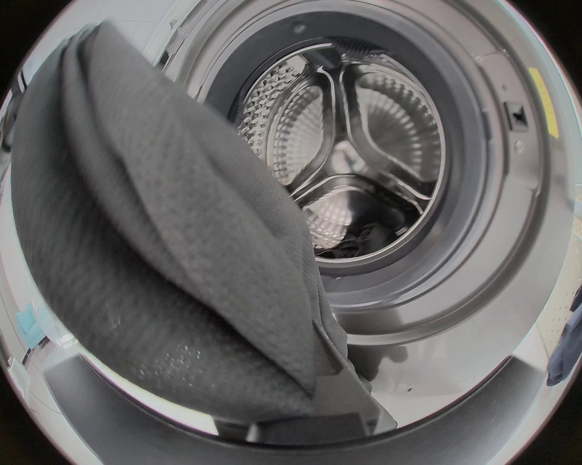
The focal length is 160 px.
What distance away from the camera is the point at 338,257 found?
0.253 m

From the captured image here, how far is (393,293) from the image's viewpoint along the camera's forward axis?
12.3 cm

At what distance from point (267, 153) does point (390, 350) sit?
54.0 centimetres

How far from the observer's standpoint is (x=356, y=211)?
1.349 feet

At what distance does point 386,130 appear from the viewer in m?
0.284

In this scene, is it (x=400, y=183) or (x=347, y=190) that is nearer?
(x=400, y=183)

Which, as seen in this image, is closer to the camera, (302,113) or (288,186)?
(302,113)

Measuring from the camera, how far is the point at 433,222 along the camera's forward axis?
0.414ft

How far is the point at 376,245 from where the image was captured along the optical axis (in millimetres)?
248

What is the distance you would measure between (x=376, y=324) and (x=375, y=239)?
0.145 m

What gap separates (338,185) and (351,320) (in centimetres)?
31.9

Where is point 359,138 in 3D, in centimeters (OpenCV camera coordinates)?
(15.6, -21.4, 30.9)

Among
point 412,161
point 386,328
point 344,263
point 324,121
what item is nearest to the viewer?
point 386,328

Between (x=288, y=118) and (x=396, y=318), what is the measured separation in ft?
1.657

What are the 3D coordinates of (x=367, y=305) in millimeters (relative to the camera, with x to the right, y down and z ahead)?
(77, 75, 142)

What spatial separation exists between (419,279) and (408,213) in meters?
0.309

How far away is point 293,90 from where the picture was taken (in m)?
0.344

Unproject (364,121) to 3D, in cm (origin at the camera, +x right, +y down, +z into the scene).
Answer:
(16.7, -25.2, 29.3)

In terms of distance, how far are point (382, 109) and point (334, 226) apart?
33.9cm

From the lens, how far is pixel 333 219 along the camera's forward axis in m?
0.459

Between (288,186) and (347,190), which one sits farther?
(288,186)

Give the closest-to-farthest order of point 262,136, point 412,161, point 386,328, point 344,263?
point 386,328 < point 344,263 < point 412,161 < point 262,136

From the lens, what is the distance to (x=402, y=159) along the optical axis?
29.3 centimetres
